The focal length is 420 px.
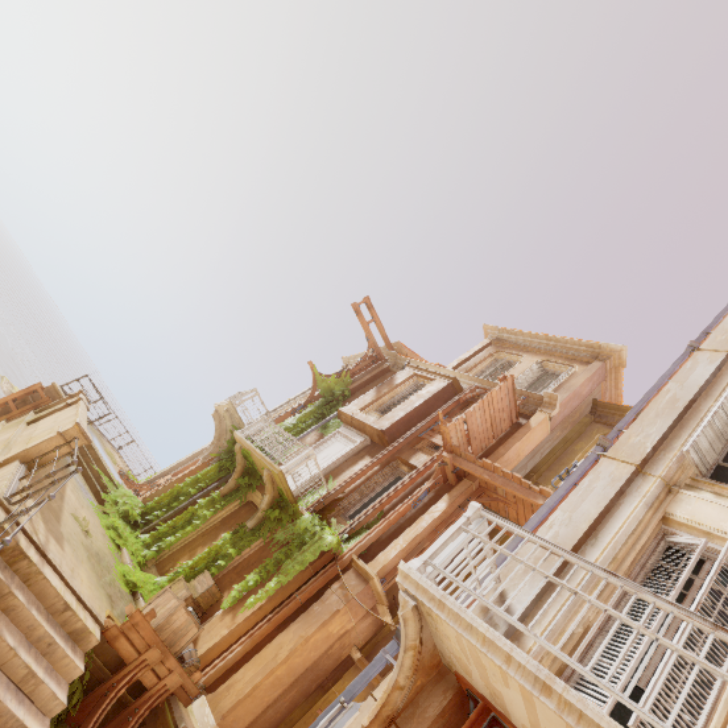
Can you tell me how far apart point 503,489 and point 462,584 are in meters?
8.04

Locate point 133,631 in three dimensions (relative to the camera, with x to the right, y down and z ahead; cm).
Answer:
(-408, 479, 743)

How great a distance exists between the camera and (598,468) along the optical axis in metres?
6.32

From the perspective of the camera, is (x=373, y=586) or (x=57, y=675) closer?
(x=57, y=675)

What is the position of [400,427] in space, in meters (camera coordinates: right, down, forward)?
(1.35, 2.42, 15.27)

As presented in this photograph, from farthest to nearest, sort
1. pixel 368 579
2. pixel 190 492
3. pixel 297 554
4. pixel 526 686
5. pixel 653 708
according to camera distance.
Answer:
pixel 190 492 → pixel 297 554 → pixel 368 579 → pixel 653 708 → pixel 526 686

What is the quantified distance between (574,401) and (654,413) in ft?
26.4

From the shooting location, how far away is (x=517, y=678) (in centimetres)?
304

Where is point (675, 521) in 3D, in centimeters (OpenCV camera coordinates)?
(419, 214, 543)

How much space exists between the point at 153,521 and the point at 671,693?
14517mm

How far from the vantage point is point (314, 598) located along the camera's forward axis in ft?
33.7

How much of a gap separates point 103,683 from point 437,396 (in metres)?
12.4

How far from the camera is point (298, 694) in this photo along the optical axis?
9.35 meters

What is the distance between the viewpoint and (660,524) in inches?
217

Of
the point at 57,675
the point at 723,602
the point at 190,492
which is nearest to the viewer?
the point at 723,602

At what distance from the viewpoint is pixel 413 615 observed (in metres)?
3.95

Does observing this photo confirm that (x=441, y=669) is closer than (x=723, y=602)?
Yes

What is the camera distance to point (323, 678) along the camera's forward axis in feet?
32.0

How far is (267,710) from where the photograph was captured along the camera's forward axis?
8876 millimetres

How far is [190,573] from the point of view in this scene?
1160cm

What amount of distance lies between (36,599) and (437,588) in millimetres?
6389

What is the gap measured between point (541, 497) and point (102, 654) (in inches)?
374

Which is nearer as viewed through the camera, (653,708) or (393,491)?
(653,708)
